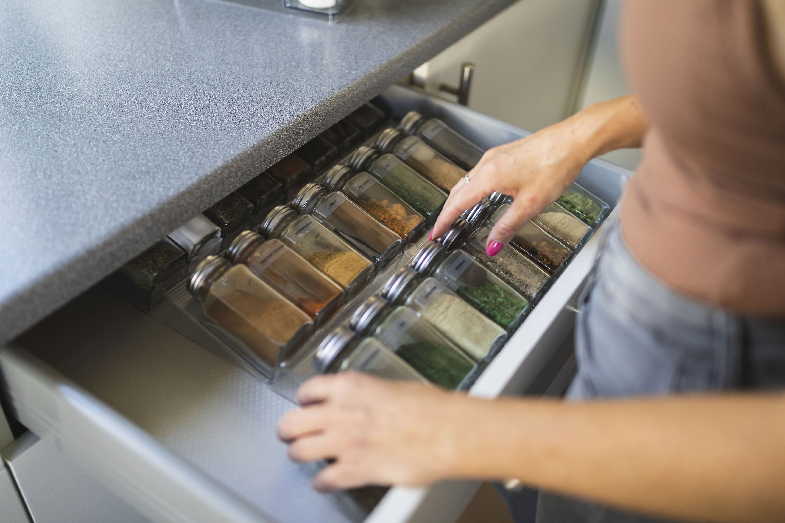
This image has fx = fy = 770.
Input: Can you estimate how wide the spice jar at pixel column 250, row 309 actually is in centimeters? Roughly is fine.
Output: 5
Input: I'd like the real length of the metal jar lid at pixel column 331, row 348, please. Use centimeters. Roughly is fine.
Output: 4
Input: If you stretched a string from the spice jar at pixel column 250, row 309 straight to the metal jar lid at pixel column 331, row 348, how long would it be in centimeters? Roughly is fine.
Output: 7
